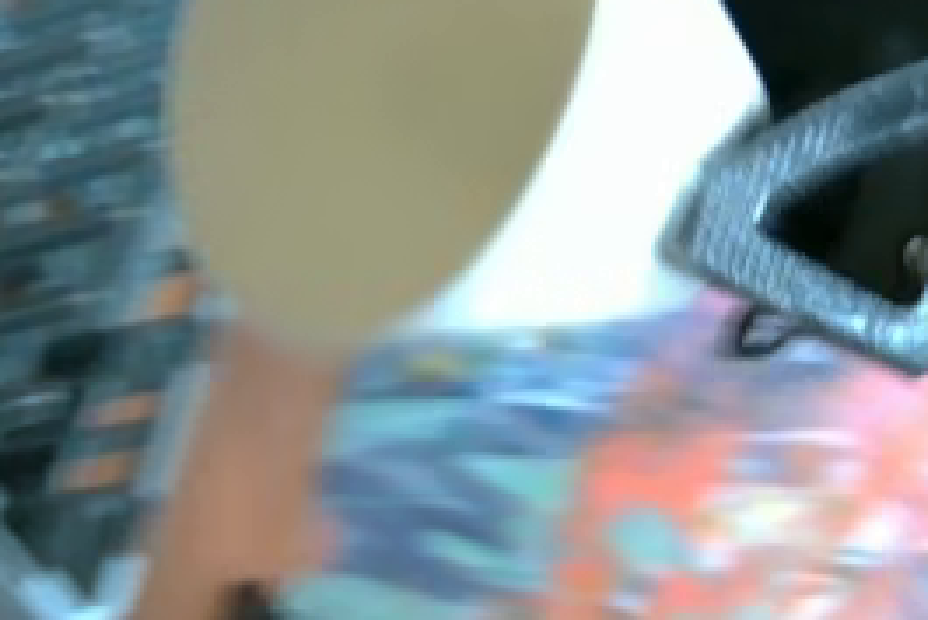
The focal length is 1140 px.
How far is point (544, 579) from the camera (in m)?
1.105
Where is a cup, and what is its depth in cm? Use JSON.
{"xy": [460, 64], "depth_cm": 14.2}
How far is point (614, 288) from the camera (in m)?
0.169
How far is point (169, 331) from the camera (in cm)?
47.2
